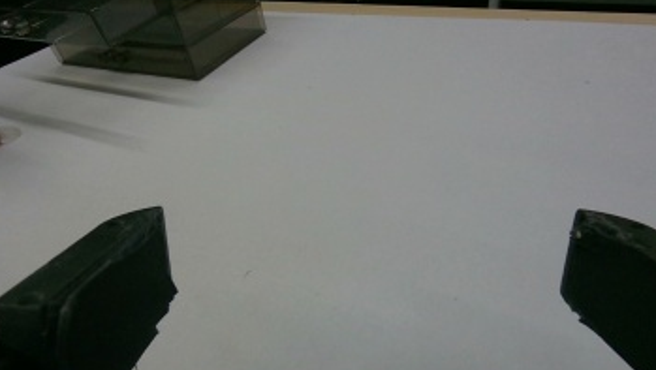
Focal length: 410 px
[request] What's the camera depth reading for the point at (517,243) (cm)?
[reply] 21.1 cm
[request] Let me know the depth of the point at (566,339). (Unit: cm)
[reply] 16.9 cm
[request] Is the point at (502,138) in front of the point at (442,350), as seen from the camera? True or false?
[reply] False
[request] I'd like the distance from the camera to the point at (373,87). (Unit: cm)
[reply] 36.0 cm
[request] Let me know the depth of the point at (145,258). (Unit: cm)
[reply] 7.4 cm
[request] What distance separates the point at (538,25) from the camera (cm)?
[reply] 41.5 cm
